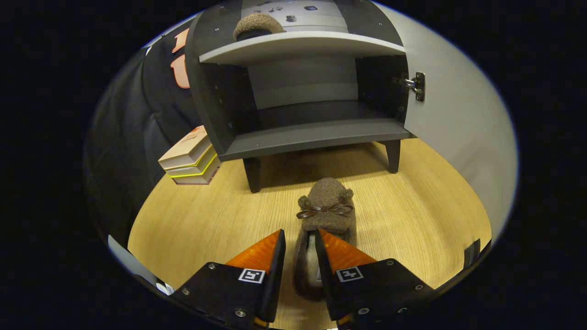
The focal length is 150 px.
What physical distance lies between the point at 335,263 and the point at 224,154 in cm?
21.3

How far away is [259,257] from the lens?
3.56 inches

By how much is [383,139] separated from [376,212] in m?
0.137

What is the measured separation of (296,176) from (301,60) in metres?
0.373

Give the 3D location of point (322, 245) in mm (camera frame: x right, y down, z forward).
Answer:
(20, 72, 110)

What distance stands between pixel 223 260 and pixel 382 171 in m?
0.361

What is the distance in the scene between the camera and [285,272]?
0.534ft

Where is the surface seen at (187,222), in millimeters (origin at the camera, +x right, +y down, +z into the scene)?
(-238, 128, 241)

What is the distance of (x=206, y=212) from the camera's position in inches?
10.39

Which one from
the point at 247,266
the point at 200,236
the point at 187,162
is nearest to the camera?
the point at 247,266

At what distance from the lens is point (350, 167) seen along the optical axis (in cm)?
31.6

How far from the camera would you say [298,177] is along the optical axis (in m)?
0.314

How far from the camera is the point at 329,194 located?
0.181m

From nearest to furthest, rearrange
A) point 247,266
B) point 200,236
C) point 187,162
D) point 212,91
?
1. point 247,266
2. point 212,91
3. point 200,236
4. point 187,162

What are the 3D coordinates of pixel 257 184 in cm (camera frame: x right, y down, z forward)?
(-8.0, 3.1, 29.1)

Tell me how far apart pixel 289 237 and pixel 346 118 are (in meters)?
0.258

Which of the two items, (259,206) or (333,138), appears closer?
(333,138)

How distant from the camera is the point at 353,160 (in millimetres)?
335

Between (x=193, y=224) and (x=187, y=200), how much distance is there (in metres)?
0.095

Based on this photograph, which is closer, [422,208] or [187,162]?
[422,208]

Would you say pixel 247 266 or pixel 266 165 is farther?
pixel 266 165

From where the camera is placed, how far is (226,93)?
0.223 meters

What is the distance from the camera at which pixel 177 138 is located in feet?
2.050
